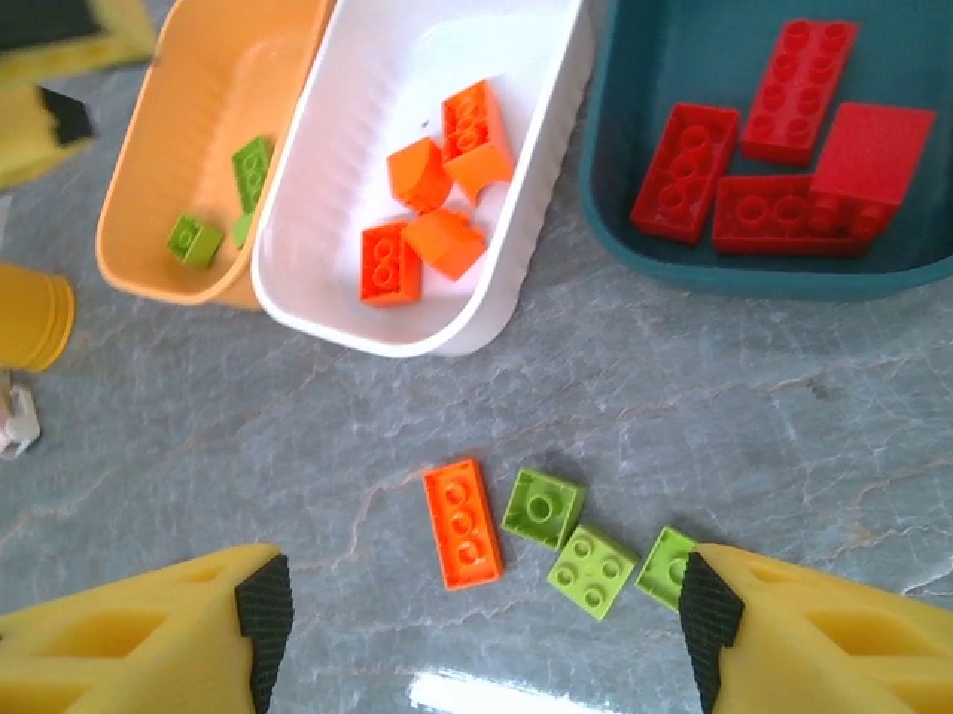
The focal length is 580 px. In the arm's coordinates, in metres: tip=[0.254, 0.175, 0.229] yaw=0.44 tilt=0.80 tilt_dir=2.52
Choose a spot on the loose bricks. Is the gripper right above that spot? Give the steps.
Loose bricks: pixel (544, 509)
Going straight down, the gripper lands at: (680, 513)
Error right in the image ≈ -0.064 m
Error up in the image ≈ 0.002 m
Image right, in the arm's axes = (cos(yaw), sin(yaw)) = (cos(0.44), sin(0.44)) = (0.905, 0.426)
Image up, in the arm's axes = (-sin(yaw), cos(yaw)) = (-0.426, 0.905)
Move = error right * image right + error up * image up = -0.064 * (0.905, 0.426) + 0.002 * (-0.426, 0.905) = (-0.059, -0.025) m
Target = tip + move = (0.254, 0.175) + (-0.059, -0.025) = (0.195, 0.150) m
Length of the move = sqrt((-0.059)^2 + (-0.025)^2) = 0.064 m
Lined up (within 0.02 m)? 0.064 >= 0.02, so no
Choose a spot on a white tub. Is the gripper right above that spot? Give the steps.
White tub: pixel (484, 305)
Going straight down, the gripper lands at: (680, 513)
Error right in the image ≈ -0.078 m
Error up in the image ≈ 0.100 m
Image right, in the arm's axes = (cos(yaw), sin(yaw)) = (cos(0.44), sin(0.44)) = (0.905, 0.426)
Image up, in the arm's axes = (-sin(yaw), cos(yaw)) = (-0.426, 0.905)
Move = error right * image right + error up * image up = -0.078 * (0.905, 0.426) + 0.100 * (-0.426, 0.905) = (-0.113, 0.057) m
Target = tip + move = (0.254, 0.175) + (-0.113, 0.057) = (0.141, 0.232) m
Length of the move = sqrt((-0.113)^2 + 0.057^2) = 0.127 m
Lined up (within 0.02 m)? 0.127 >= 0.02, so no
